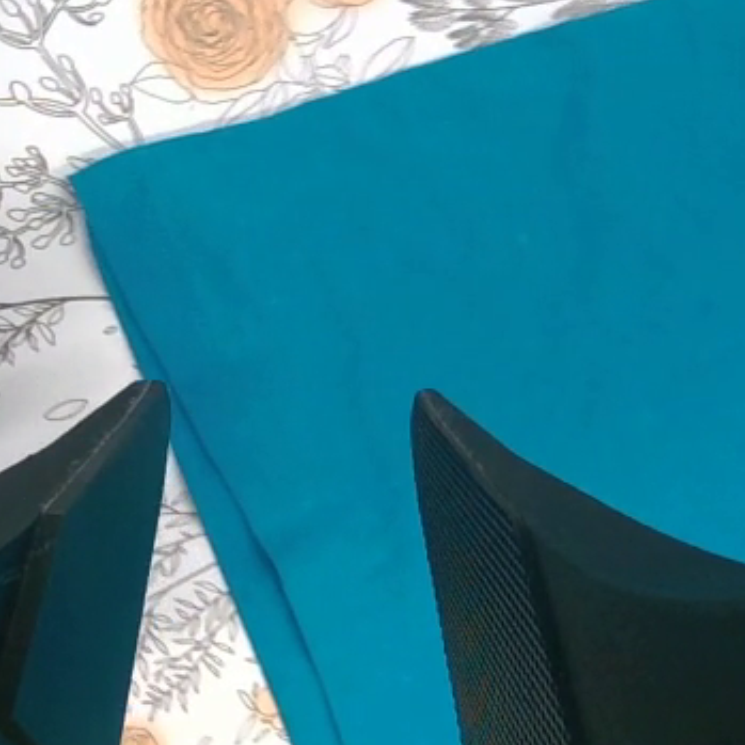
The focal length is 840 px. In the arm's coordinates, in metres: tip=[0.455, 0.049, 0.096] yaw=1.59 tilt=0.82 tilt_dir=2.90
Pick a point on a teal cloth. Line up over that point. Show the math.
Teal cloth: pixel (675, 231)
Going straight down, the gripper lands at: (206, 340)
Gap right in the image: about 0.148 m
Gap up in the image: about 0.030 m
Image right, in the arm's axes = (cos(yaw), sin(yaw)) = (cos(1.59), sin(1.59)) = (-0.019, 1.000)
Image up, in the arm's axes = (-sin(yaw), cos(yaw)) = (-1.000, -0.019)
Move = gap right * image right + gap up * image up = 0.148 * (-0.019, 1.000) + 0.030 * (-1.000, -0.019) = (-0.033, 0.147) m
New position = tip + move = (0.455, 0.049) + (-0.033, 0.147) = (0.422, 0.196) m
Distance to move = sqrt((-0.033)^2 + 0.147^2) = 0.151 m
Lined up to begin with (within 0.02 m)? 0.151 >= 0.02, so no
